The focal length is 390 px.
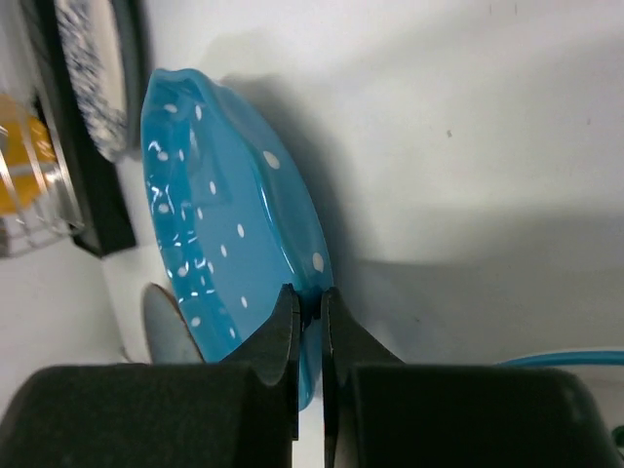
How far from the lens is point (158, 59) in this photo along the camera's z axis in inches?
11.46

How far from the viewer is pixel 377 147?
146mm

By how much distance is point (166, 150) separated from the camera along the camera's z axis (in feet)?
0.80

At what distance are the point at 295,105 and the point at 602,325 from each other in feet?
0.47

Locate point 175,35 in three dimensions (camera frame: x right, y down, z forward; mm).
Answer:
(-97, -138, 258)

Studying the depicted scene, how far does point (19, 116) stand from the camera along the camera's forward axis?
561 millimetres

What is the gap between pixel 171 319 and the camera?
39.5cm

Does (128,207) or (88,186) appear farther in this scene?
(128,207)

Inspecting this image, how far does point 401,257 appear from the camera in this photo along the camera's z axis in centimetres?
15.0

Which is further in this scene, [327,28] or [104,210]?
[104,210]

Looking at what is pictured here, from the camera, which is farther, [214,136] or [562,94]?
[214,136]

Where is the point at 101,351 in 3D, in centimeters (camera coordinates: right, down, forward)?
(-48.4, 25.2, 84.7)

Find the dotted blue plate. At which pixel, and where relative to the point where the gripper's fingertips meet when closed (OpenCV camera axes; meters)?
(224,244), offset (-0.055, -0.018, 0.087)

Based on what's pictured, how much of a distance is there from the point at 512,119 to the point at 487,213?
0.03 m

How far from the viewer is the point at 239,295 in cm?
24.0

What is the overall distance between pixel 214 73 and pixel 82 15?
27.3cm

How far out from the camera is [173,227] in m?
0.27

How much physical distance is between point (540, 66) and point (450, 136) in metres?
0.03
